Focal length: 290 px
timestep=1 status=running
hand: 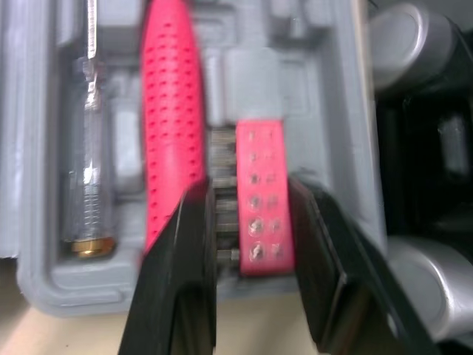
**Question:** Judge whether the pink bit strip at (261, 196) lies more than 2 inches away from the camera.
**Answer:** yes

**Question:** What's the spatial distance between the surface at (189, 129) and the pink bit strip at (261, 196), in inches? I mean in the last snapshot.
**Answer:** ~1.3 inches

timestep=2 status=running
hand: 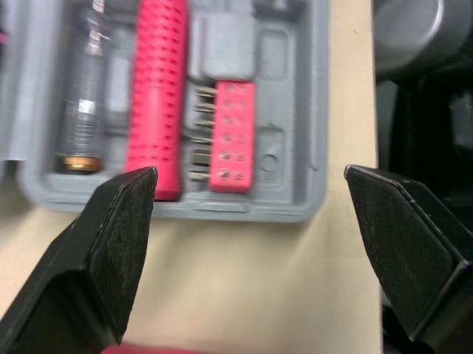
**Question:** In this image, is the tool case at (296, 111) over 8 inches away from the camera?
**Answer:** no

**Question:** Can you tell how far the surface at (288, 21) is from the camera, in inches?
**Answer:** ~5.4 inches

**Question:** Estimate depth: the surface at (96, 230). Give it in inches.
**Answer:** ~2.4 inches

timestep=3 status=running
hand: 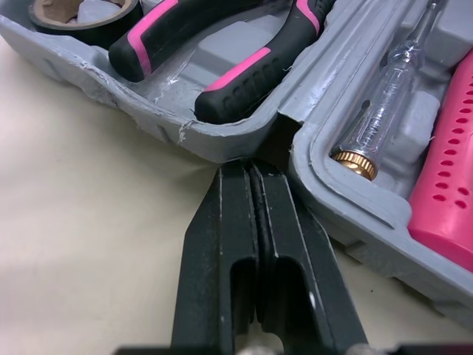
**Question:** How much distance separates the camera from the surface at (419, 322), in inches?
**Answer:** ~3.4 inches

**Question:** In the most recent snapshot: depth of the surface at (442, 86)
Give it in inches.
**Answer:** ~5.0 inches

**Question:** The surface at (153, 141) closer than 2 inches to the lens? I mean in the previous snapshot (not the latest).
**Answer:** no

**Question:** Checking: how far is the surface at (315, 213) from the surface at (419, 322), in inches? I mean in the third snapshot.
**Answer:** ~2.0 inches

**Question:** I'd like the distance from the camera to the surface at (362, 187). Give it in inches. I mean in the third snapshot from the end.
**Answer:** ~3.9 inches

